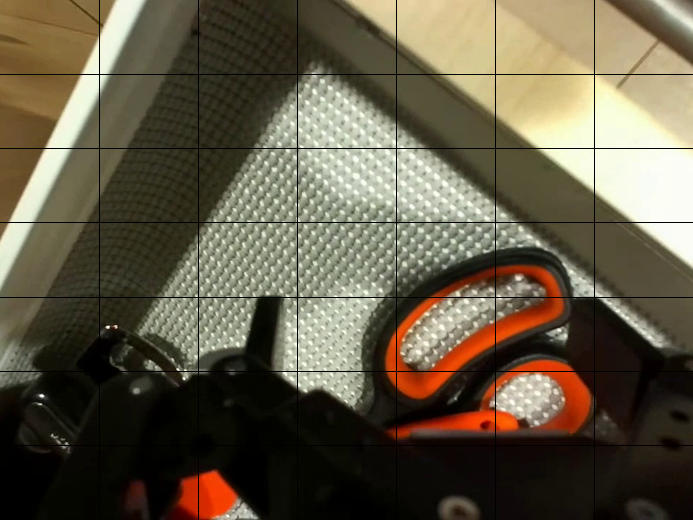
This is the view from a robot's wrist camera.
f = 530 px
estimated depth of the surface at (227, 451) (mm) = 114
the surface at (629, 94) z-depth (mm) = 826
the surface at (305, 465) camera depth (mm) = 87
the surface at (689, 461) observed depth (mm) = 83
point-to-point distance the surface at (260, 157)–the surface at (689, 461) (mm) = 191
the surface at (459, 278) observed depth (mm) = 215
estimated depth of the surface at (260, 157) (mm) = 233
